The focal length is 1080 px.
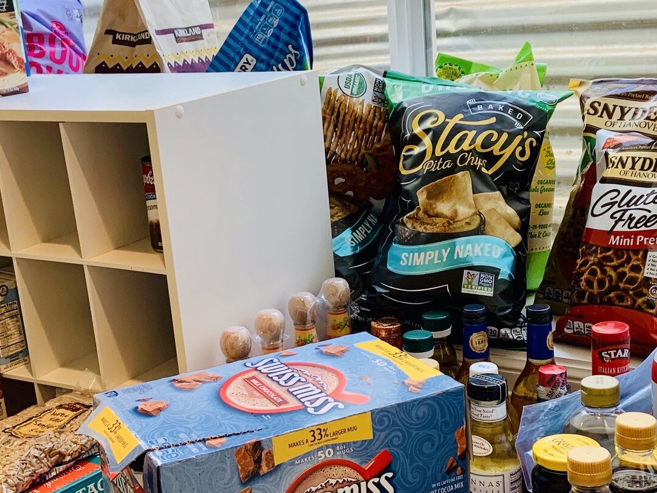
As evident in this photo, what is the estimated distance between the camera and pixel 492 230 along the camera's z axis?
63.8 inches

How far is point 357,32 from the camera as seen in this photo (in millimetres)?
2117

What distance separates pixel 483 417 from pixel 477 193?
465 mm

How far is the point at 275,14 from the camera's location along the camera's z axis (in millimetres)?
1785

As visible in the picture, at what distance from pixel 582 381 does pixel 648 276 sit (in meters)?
0.41

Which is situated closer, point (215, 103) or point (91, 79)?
point (215, 103)

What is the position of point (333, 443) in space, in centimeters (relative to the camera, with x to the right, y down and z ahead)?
(0, 19, 106)

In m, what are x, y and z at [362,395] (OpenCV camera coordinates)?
(0.03, 0.15, 1.11)

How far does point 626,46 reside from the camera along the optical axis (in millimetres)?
1789

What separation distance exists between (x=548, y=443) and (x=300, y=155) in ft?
2.21

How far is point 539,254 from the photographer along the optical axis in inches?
66.7

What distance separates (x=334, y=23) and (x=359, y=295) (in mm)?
646

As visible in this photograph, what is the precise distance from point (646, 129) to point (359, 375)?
0.66 meters

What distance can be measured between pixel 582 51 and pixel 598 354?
0.72 metres

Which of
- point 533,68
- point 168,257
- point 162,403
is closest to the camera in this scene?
point 162,403

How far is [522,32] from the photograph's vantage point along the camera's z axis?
74.5 inches

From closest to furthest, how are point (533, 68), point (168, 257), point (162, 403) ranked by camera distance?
point (162, 403), point (168, 257), point (533, 68)

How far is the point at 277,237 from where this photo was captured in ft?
5.19

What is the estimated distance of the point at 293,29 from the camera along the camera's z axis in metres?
1.79

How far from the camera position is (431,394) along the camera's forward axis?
43.8 inches

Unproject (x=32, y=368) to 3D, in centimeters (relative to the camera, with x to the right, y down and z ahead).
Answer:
(-44, 18, 163)

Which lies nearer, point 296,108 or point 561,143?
point 296,108
